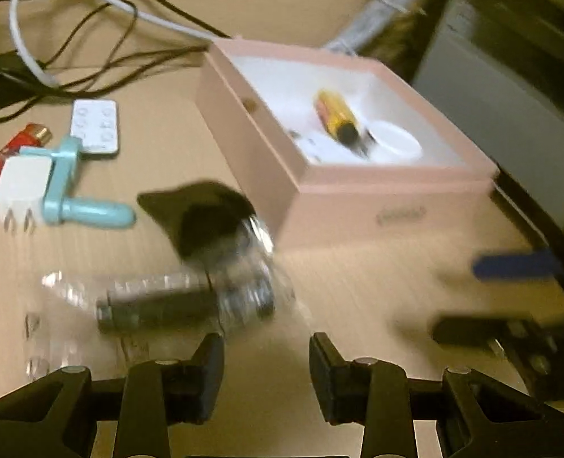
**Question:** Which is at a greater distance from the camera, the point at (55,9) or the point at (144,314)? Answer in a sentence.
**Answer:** When the point at (55,9) and the point at (144,314) are compared by camera distance, the farther is the point at (55,9).

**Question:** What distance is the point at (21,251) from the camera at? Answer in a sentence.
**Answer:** In camera coordinates, the point at (21,251) has a depth of 8.3 inches.

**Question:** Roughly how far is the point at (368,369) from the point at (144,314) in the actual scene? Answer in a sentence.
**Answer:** The estimated distance from the point at (144,314) to the point at (368,369) is 5.3 inches.

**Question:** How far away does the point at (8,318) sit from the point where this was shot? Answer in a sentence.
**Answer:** From the lens, the point at (8,318) is about 7.1 inches away.

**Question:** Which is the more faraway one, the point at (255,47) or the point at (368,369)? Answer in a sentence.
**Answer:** Of the point at (255,47) and the point at (368,369), the one sitting further away is the point at (255,47).

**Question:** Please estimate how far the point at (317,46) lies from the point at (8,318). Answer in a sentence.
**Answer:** The vector from the point at (317,46) to the point at (8,318) has a length of 17.9 inches.

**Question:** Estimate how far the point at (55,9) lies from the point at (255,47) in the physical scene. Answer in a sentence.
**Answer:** From the point at (255,47) to the point at (55,9) it is 7.9 inches.

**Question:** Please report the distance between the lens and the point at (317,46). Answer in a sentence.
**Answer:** The point at (317,46) is at a depth of 19.4 inches.

